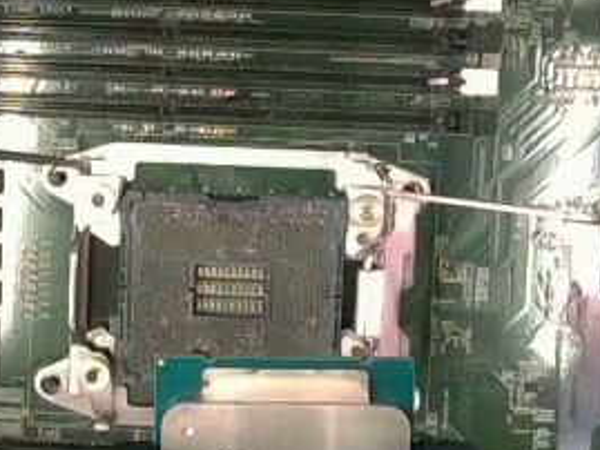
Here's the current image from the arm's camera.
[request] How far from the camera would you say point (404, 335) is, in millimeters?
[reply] 229 mm.
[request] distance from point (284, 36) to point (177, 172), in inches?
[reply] 1.8 in.
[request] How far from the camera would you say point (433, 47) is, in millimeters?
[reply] 228 mm.
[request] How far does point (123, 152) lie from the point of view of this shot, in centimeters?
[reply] 23.2 cm.
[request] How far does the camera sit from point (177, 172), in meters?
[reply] 0.233 m.
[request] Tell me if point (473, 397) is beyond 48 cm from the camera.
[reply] No.
